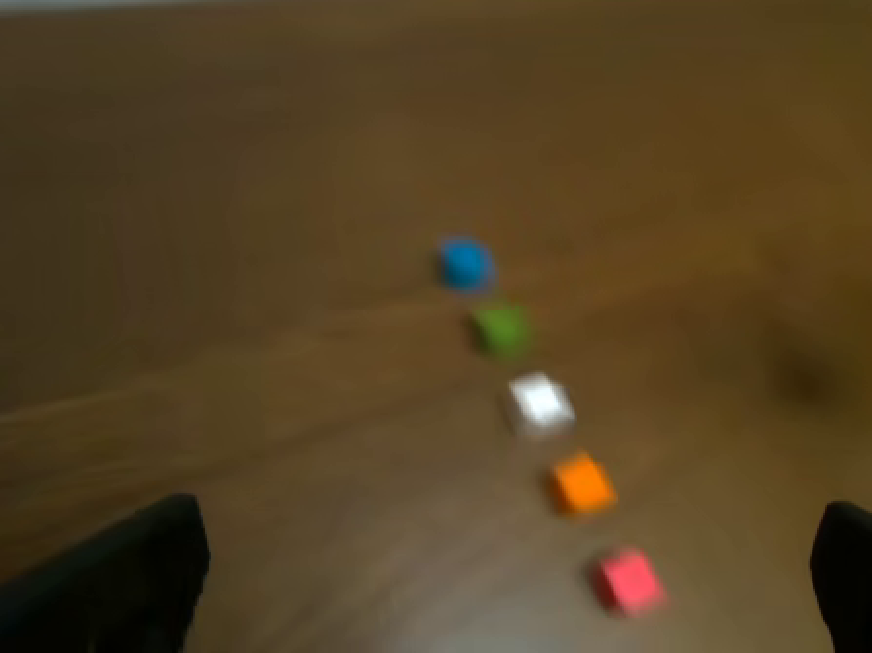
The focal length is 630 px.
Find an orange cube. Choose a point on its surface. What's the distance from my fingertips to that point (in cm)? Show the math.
Where the fingertips would meet: at (502, 537), depth ~ 9.6 cm
Orange cube: at (586, 494), depth ~ 39.9 cm
Ahead = object depth - fingertip depth = 39.9 - 9.6 = 30.3 cm
Right of the fingertips ~ 5.3 cm
Down from the fingertips ~ 8.5 cm
Distance = sqrt(ahead**2 + right**2 + down**2) = sqrt(30.3**2 + 5.3**2 + 8.5**2) = 31.9 cm
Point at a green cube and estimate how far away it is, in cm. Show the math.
Location: (500, 320)
Edge pixels: (498, 307), (504, 356)
Size in pixels = sqrt((504 - 498)**2 + (356 - 307)**2) = 49 px
True size ~ 3.5 cm
Depth = focal length * true size / size in pixels = 630 * 3.5 / 49 = 45.0 cm
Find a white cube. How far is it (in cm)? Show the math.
Location: (543, 408)
Edge pixels: (530, 374), (549, 431)
Size in pixels = sqrt((549 - 530)**2 + (431 - 374)**2) = 60 px
True size ~ 4.1 cm
Depth = focal length * true size / size in pixels = 630 * 4.1 / 60 = 43.0 cm
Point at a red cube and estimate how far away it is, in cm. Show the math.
Location: (629, 585)
Edge pixels: (603, 596), (652, 571)
Size in pixels = sqrt((652 - 603)**2 + (596 - 571)**2) = 55 px
True size ~ 3.3 cm
Depth = focal length * true size / size in pixels = 630 * 3.3 / 55 = 37.8 cm
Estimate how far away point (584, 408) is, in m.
0.441
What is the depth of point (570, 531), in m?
0.393
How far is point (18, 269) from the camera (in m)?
0.410
